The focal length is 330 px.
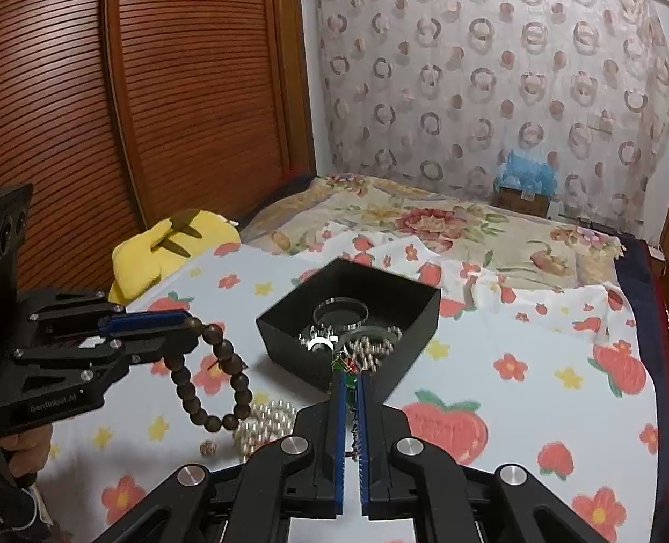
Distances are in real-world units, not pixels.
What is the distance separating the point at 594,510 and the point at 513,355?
0.590 feet

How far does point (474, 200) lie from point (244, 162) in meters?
1.487

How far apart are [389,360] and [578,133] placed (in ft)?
6.541

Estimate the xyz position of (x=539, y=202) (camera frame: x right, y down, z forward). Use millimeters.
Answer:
(1133, -413, 1567)

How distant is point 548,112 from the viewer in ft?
4.812

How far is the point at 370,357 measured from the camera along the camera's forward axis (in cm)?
30.6

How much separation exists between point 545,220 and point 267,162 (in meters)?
1.175

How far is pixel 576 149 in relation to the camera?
145.5cm

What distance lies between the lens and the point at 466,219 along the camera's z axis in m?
1.200

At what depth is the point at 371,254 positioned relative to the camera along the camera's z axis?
2.835 feet

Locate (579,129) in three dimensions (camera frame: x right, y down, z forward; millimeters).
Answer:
(1388, -867, 1390)

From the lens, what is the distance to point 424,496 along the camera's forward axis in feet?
0.190

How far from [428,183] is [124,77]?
6.196 feet

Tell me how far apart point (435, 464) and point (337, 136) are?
8.091ft

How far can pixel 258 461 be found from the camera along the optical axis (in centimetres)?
6.9

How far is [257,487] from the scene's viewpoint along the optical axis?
0.060 m

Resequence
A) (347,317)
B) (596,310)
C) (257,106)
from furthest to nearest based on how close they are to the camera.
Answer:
(257,106), (596,310), (347,317)

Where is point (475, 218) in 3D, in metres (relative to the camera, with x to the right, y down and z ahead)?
(0.545, -0.216, 1.197)

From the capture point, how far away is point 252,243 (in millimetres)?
1045

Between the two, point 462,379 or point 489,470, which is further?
point 462,379

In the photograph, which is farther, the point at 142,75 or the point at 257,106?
the point at 257,106

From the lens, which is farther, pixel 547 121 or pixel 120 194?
pixel 547 121

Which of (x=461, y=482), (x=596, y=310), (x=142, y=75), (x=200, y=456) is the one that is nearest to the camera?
(x=461, y=482)
